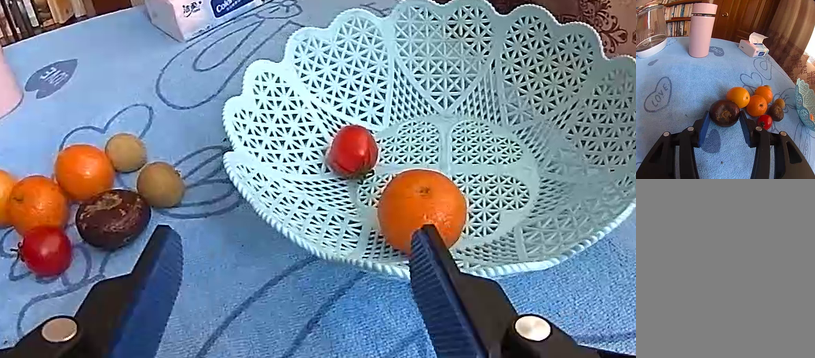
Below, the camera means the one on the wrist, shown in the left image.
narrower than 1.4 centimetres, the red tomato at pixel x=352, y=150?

No.

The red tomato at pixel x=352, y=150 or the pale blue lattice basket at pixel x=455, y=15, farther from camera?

The pale blue lattice basket is the more distant one.

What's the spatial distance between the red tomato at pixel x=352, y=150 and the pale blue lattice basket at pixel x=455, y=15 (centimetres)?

Around 12.5 centimetres, point to point.

